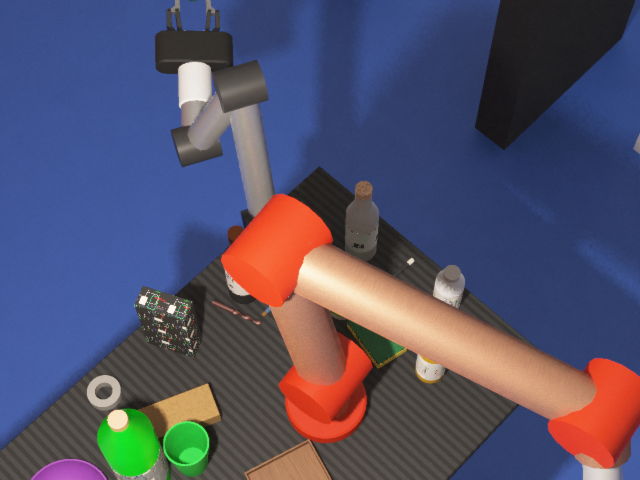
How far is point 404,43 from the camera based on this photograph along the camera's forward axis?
11.756 ft

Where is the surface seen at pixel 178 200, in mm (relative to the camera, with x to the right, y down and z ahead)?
(-394, -110, 3346)

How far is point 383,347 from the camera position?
2.17 meters

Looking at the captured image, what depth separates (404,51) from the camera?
11.713 feet

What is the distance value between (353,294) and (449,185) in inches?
68.16

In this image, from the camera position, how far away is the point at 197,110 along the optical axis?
2.11 meters

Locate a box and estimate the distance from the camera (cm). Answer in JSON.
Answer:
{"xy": [183, 410], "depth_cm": 210.5}

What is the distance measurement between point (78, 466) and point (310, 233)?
692mm

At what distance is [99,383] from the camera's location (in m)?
2.15

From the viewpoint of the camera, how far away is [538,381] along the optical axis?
67.36 inches

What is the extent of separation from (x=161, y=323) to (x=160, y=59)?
46.9cm

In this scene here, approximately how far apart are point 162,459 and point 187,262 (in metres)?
1.32

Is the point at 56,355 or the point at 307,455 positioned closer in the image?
the point at 307,455

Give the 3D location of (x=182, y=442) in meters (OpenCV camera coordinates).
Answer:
(-0.238, 0.350, 2.077)

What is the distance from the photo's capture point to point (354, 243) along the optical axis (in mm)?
2209

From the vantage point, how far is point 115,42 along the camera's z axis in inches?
141.43

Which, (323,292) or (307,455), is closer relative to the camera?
(323,292)

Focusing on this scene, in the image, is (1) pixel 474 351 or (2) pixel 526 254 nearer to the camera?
(1) pixel 474 351
